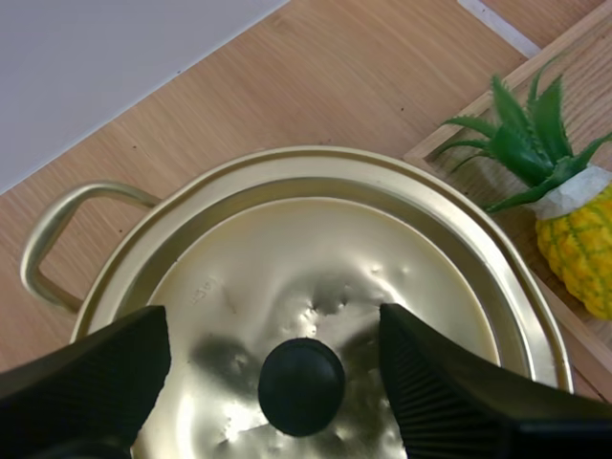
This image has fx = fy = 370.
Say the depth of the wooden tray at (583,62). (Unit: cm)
22.8 cm
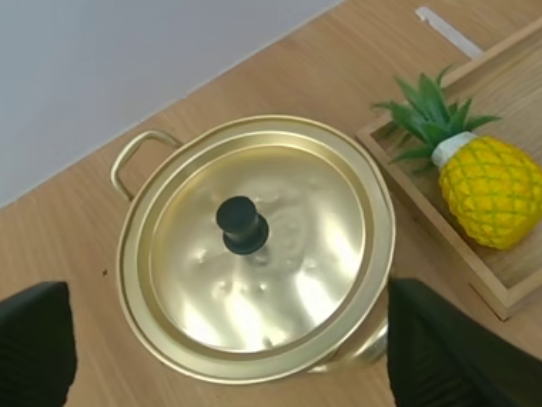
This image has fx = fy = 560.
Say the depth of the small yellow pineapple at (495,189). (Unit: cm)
31.8 cm
